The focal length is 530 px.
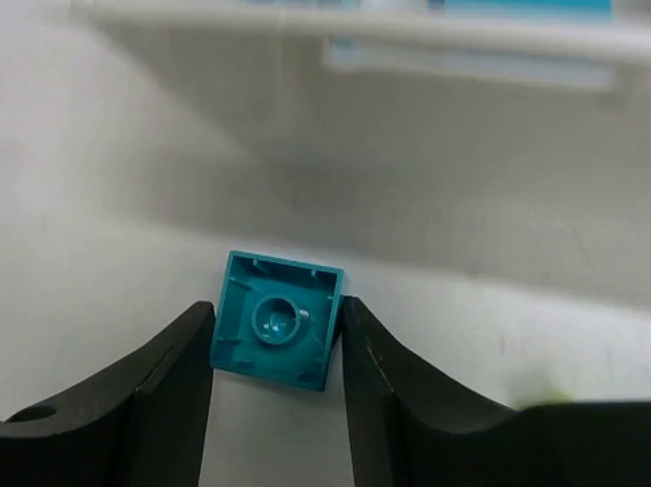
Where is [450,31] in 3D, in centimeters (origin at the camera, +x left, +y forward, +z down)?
(-1.8, 7.5, -3.0)

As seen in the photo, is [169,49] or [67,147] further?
[67,147]

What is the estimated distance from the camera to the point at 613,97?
8.6cm

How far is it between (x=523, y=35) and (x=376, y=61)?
0.025 m

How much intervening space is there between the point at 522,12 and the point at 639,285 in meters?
0.078

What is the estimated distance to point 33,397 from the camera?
0.541 feet

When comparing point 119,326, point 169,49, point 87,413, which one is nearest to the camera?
point 87,413

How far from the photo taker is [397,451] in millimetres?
62

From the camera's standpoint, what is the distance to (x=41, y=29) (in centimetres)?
19.1

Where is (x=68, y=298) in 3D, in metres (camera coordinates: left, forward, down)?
(0.085, 0.170, 0.018)

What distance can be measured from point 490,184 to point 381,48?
3.27 inches

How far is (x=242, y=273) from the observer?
0.141m

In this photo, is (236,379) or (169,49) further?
(236,379)

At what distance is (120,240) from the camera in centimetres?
17.0

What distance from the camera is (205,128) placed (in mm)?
173

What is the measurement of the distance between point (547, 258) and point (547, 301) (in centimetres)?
1.2

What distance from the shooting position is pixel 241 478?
5.96 inches

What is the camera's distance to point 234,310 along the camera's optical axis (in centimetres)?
13.7

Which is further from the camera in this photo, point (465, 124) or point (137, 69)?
point (137, 69)

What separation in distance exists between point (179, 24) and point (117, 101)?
0.345 feet

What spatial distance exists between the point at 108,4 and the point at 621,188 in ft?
0.415

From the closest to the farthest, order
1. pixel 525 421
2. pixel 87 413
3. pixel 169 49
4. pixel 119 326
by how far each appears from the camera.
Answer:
pixel 525 421 < pixel 87 413 < pixel 169 49 < pixel 119 326

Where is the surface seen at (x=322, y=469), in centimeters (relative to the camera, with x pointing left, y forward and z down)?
(0.1, 14.9, 6.4)
